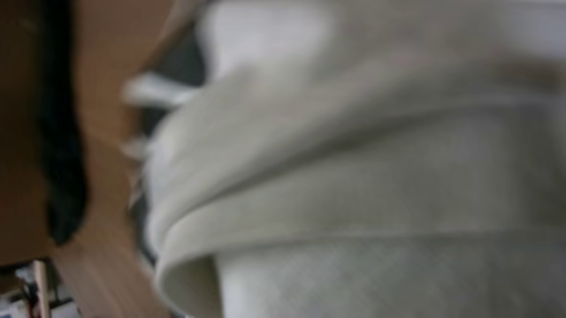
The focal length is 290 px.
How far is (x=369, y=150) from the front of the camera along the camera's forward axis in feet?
0.260

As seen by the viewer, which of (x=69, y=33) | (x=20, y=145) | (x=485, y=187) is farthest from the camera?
(x=20, y=145)

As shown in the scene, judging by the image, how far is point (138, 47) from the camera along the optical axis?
0.762 feet

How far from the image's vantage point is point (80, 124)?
1.158 feet

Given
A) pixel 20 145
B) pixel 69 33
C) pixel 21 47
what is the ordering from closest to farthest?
pixel 69 33 < pixel 21 47 < pixel 20 145

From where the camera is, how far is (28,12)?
39.1cm

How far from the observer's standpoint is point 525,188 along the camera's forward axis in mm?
67

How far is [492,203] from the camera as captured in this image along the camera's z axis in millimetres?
69

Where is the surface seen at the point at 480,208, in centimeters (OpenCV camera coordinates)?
(4.9, 1.2, 7.0)

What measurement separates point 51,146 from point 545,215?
55.9cm

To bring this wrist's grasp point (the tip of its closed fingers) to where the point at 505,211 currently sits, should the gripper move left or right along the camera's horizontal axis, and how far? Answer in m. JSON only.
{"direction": "right", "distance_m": 0.054}

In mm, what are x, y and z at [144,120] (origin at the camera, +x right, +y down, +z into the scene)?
(-116, -32, 243)

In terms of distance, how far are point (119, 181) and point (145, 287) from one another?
0.115m

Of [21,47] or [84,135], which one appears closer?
[84,135]

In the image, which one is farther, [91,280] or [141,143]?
[91,280]

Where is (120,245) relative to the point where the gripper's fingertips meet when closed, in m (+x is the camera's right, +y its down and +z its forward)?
(-0.182, 0.065, 0.231)

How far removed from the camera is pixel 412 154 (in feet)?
0.248

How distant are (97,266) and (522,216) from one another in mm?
476

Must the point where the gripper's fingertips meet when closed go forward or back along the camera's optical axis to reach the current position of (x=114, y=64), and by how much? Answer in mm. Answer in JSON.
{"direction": "forward", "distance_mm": 170}

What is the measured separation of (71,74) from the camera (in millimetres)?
346

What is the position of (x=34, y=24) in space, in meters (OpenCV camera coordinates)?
(-0.342, -0.187, 0.396)

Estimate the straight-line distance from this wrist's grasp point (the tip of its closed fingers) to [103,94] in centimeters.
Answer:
28.6

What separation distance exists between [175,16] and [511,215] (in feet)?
0.687

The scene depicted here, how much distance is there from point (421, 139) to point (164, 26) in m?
0.197

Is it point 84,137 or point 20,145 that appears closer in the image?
point 84,137

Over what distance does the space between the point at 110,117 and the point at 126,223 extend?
11.2cm

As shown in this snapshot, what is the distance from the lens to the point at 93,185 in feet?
1.168
